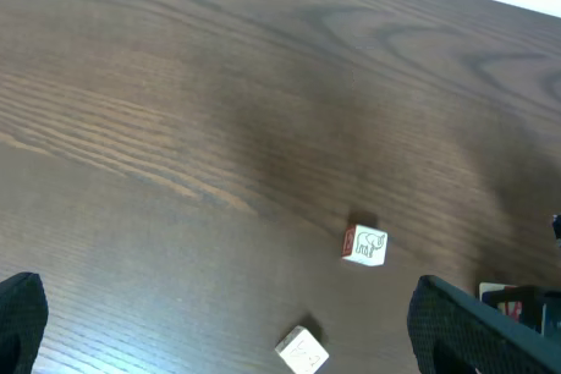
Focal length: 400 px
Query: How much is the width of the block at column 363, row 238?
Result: For the block at column 363, row 238, the width is 3.7 centimeters.
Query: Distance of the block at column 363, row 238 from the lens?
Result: From the lens, the block at column 363, row 238 is about 36.5 centimeters away.
